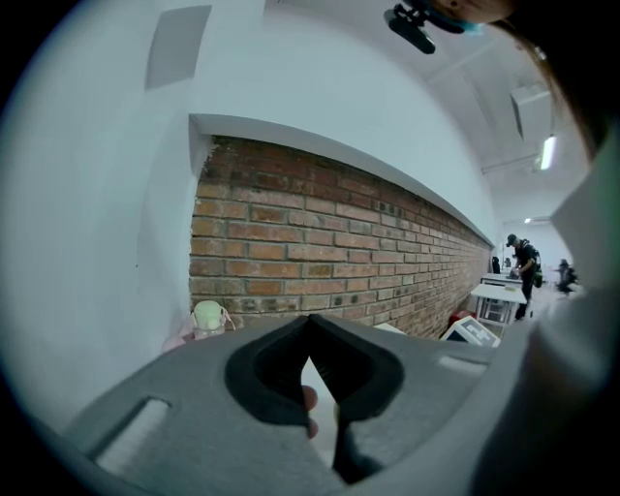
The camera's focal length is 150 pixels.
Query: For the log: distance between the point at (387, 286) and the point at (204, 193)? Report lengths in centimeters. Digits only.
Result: 81.2
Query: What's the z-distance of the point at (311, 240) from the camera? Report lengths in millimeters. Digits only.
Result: 498
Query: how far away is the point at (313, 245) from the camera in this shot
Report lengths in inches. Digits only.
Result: 19.7
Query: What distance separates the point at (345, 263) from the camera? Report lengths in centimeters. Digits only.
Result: 54.7
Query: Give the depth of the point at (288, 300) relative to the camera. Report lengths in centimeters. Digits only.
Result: 46.4
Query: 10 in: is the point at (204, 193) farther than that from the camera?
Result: yes
